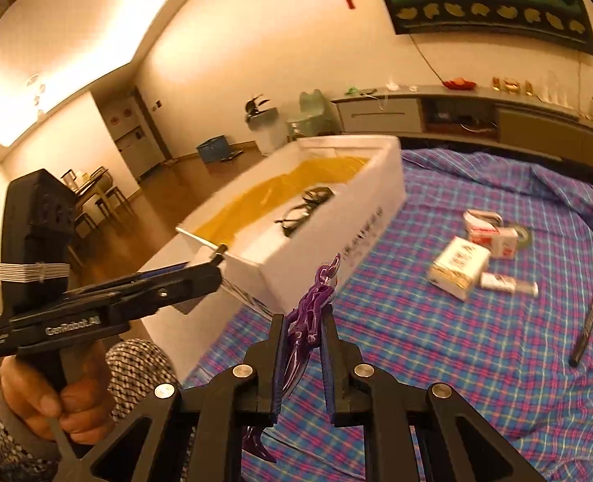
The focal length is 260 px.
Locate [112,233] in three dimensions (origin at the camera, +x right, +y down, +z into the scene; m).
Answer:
(-2.452, -0.139, 2.780)

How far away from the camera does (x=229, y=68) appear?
2341mm

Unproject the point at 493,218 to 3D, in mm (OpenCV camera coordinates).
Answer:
(282, -37, 288)

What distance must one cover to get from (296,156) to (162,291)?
43.7 cm

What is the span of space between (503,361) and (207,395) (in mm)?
263

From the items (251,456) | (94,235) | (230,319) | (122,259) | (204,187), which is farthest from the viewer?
(94,235)

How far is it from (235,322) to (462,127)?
1.588 m

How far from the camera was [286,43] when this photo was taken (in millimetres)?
1772

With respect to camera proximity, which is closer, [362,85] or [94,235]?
[362,85]

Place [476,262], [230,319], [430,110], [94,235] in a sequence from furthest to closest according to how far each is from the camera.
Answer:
[94,235], [430,110], [230,319], [476,262]

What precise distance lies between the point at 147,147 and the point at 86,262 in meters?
3.266

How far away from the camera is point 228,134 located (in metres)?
3.201

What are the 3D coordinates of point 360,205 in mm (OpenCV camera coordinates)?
(77, -43, 302)

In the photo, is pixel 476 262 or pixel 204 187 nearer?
pixel 476 262

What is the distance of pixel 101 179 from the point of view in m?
2.844

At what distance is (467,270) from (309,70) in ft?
7.252

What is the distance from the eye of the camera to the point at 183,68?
2758 millimetres

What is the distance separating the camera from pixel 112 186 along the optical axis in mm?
3350

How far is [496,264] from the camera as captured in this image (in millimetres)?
256

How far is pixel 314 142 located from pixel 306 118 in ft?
5.526

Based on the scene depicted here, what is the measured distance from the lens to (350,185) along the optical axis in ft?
0.911

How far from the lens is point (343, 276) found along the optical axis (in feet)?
1.043

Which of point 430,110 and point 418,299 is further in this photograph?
point 430,110
